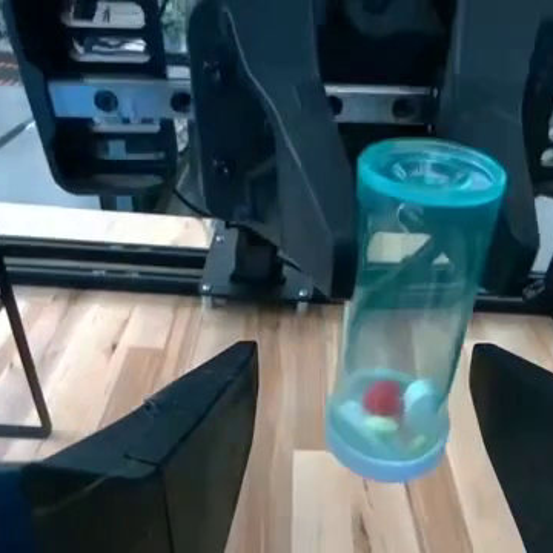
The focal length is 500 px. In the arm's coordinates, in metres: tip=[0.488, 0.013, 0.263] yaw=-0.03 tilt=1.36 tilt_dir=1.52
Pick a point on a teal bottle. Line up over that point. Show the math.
Teal bottle: at (410, 309)
Spot straight below the gripper: below the picture
Offset right in the picture ≈ 0.002 m
Offset up in the picture ≈ -0.013 m (measured in the arm's xy plane; from this camera angle, the point appears above the landing spot)
Picture right, in the arm's axes = (cos(yaw), sin(yaw)) = (cos(-0.03), sin(-0.03)) = (1.000, -0.030)
Picture up, in the arm's axes = (-sin(yaw), cos(yaw)) = (0.030, 1.000)
Move = offset right × picture right + offset up × picture up = 0.002 × (1.000, -0.030) + (-0.013) × (0.030, 1.000) = (0.002, -0.013) m
Goal = tip + move = (0.488, 0.013) + (0.002, -0.013) = (0.490, 0.000) m
Length of the move = √(0.002² + (-0.013)²) = 0.013 m
Lined up before moving (within 0.02 m)? 0.013 < 0.02, so yes
